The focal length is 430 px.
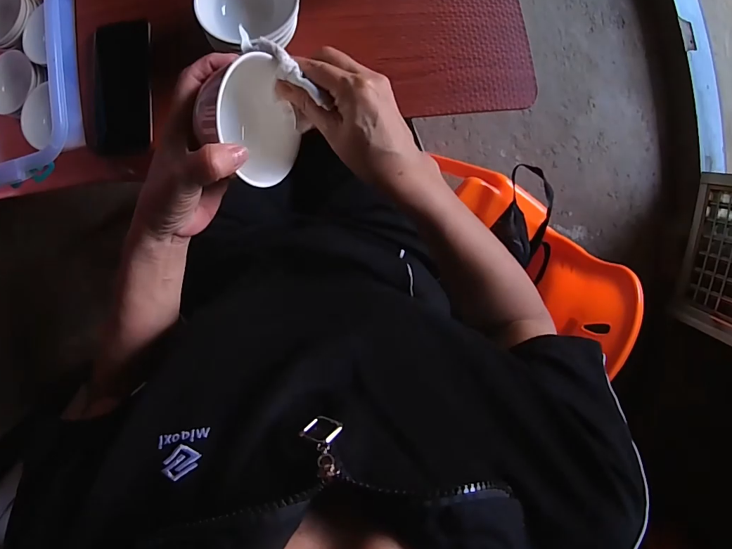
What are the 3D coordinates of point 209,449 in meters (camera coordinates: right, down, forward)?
(-0.079, 0.098, 0.212)

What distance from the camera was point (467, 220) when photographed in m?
0.356

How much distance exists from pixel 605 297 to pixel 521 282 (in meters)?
0.426

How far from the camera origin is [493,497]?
169mm

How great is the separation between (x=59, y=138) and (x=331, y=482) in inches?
17.12

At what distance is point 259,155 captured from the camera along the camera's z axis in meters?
0.325

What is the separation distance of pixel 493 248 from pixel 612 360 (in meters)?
0.463

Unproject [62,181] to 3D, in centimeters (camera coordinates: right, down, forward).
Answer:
(-41.7, -12.1, 48.2)

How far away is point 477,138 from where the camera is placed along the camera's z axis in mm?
1043

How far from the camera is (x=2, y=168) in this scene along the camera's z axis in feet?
1.173

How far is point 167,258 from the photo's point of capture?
12.22 inches

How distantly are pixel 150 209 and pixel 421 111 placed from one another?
0.342 m

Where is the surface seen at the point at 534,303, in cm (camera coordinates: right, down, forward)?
(16.6, 3.2, 40.1)

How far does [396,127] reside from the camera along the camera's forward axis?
307mm

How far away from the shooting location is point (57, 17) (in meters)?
0.327

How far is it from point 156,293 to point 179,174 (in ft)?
0.385

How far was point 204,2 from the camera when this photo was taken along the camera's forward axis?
327mm

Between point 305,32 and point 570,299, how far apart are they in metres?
0.668
